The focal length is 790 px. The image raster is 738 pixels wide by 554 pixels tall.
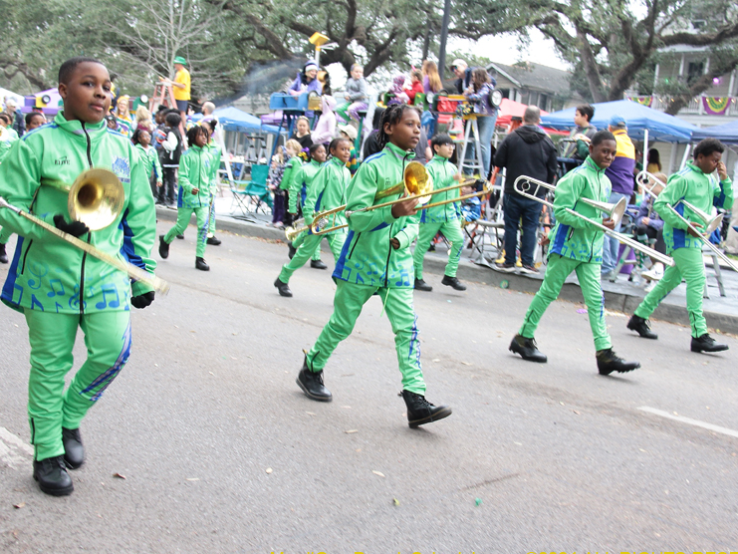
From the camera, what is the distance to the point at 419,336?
749 centimetres

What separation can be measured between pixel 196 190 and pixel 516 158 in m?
4.36

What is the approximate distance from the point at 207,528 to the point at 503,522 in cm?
131

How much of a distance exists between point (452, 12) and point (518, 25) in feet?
7.37

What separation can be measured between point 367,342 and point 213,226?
620 cm

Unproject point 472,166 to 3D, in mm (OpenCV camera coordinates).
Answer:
(1749, -1860, 13461)

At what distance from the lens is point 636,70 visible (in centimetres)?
2625

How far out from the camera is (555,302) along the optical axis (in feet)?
33.8

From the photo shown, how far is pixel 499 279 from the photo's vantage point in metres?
11.4

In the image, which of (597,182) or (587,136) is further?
(587,136)

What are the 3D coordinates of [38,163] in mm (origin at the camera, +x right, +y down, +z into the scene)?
(-1387, -474, 3299)

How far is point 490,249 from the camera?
14062mm

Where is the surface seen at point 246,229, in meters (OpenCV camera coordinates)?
(-2.45, -0.95, 15.81)

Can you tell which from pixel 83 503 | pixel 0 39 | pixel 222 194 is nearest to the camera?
pixel 83 503

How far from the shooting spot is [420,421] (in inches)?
184

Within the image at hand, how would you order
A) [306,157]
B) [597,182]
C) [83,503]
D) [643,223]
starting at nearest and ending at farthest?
[83,503], [597,182], [643,223], [306,157]

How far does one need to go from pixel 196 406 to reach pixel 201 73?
83.1 ft

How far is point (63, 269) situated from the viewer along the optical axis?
3.34m

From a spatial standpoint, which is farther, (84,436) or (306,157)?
(306,157)

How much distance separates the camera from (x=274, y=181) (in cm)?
1606

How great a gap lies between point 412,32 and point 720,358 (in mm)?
21186

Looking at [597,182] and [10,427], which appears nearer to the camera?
[10,427]

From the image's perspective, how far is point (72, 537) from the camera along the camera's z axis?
3.11 m
